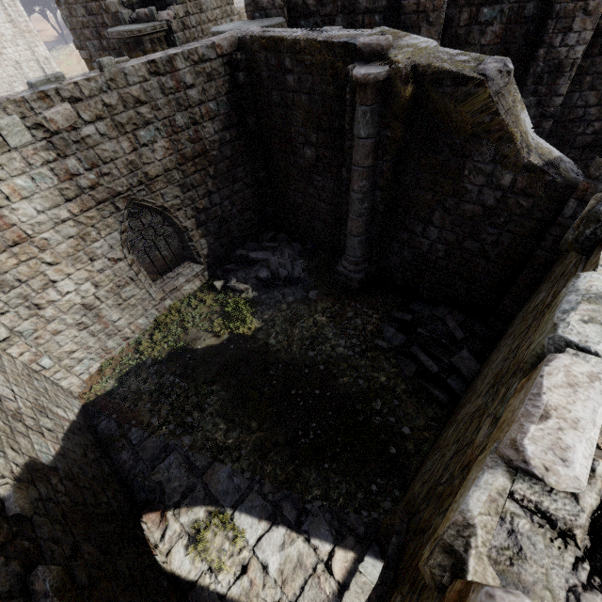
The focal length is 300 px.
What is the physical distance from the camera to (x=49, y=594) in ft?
9.78

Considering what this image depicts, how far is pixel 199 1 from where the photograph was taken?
14188mm

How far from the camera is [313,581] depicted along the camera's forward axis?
583 cm

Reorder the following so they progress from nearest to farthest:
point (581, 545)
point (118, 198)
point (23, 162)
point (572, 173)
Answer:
point (581, 545), point (572, 173), point (23, 162), point (118, 198)

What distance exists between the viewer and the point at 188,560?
623 centimetres

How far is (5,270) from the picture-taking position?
6.79 metres

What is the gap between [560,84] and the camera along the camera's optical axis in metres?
9.90

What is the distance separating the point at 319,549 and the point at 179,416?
474 cm

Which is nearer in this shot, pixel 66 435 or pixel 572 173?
pixel 572 173

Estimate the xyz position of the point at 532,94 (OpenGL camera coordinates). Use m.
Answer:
(7.87, 7.00, -10.21)

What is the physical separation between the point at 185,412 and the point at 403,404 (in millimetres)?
5898

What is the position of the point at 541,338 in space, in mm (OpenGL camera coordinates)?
(1439, -223, -1803)

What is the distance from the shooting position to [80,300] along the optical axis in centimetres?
833

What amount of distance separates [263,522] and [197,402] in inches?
138

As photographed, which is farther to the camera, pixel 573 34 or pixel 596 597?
pixel 573 34

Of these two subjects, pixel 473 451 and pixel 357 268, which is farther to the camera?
pixel 357 268

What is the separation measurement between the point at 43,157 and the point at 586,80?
16.0m

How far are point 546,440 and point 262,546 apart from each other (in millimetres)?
7018

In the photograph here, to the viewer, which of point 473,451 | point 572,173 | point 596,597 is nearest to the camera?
point 596,597

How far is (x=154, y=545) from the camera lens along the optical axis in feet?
20.8

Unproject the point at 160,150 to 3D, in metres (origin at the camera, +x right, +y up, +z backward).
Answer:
(-3.74, 4.00, -8.02)

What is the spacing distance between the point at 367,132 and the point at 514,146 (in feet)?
9.46

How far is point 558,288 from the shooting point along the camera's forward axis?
3186mm
